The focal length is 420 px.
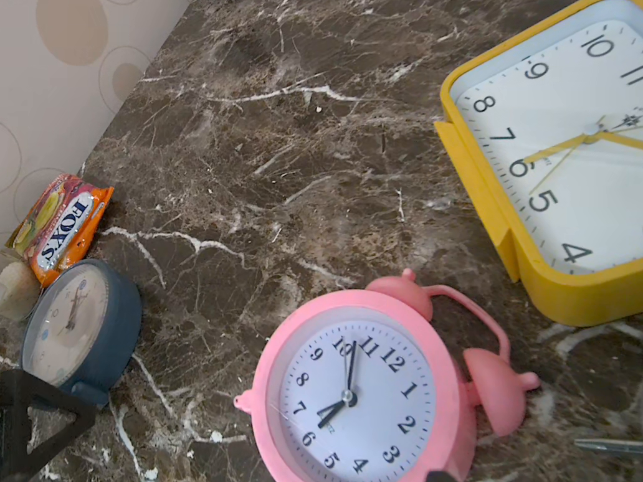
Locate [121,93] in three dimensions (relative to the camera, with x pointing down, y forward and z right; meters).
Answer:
(-0.224, 0.632, -0.325)

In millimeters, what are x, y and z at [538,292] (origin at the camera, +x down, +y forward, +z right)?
(23, 218, 95)

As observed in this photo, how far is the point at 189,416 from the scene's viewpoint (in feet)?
0.93

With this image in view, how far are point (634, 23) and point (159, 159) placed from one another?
397 mm

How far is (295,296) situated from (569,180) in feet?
0.53

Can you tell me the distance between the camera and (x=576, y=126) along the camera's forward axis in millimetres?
246

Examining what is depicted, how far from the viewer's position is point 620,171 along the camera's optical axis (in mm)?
226

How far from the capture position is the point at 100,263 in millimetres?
351

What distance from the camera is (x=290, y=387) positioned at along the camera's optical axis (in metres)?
0.24

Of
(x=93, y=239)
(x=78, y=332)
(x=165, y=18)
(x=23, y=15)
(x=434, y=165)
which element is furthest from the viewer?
(x=165, y=18)

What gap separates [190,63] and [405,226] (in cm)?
39.2

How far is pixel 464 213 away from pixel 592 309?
0.09 meters

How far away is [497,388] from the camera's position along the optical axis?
8.15 inches

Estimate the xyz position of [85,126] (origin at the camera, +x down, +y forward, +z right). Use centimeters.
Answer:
(-17.0, 59.7, -37.0)

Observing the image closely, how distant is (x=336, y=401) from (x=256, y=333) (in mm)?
91

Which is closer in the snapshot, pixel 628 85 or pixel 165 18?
pixel 628 85

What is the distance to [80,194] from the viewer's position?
45.0 centimetres

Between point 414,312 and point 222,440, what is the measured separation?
0.487 feet

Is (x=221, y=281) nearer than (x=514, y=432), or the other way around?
(x=514, y=432)

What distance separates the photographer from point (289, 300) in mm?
297

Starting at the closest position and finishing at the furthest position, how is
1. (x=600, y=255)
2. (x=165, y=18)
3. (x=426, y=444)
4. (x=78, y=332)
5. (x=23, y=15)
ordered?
(x=426, y=444), (x=600, y=255), (x=78, y=332), (x=23, y=15), (x=165, y=18)

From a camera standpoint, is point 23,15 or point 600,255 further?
point 23,15

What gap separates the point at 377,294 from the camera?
0.23m
